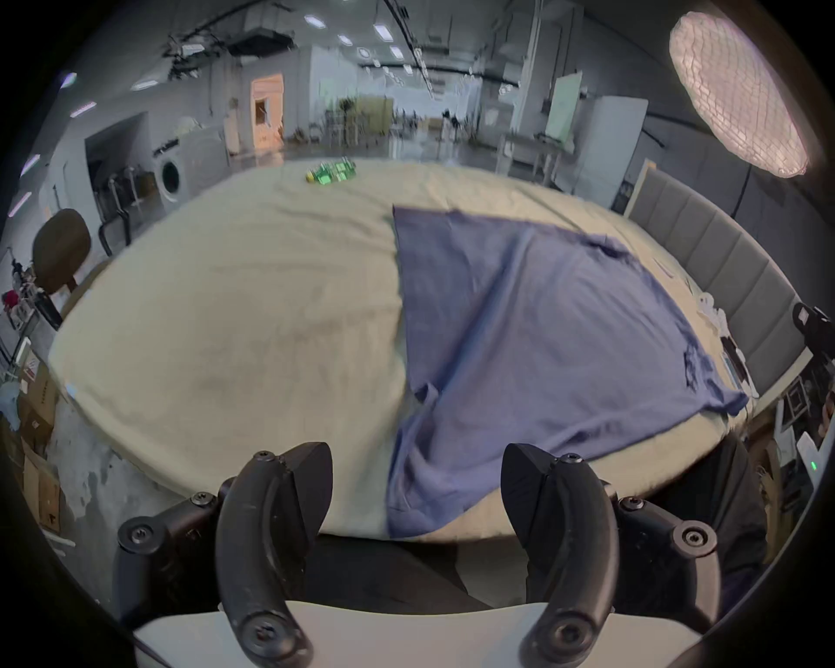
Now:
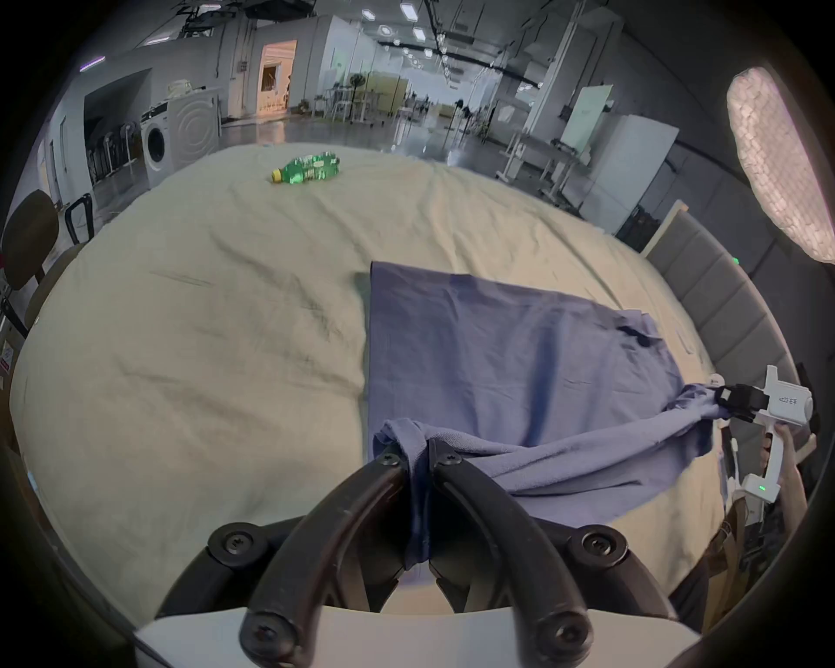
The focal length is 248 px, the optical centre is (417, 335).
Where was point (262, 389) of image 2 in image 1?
[337, 255]
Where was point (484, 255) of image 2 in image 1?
[468, 206]
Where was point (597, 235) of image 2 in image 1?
[575, 201]
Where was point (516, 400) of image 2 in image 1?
[495, 258]
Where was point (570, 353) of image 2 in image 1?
[537, 248]
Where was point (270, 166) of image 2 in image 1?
[301, 172]
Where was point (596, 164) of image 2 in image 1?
[580, 150]
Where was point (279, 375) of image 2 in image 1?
[347, 249]
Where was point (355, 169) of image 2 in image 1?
[368, 171]
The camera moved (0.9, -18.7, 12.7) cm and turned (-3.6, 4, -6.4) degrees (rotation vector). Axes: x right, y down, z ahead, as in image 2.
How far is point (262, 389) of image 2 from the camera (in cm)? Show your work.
Match in image 1: (337, 255)
Lens distortion: too large to triangulate
Estimated depth: about 17.6 cm
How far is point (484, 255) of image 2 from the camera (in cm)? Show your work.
Match in image 1: (468, 206)
Lens distortion: too large to triangulate
Estimated depth: about 37.3 cm
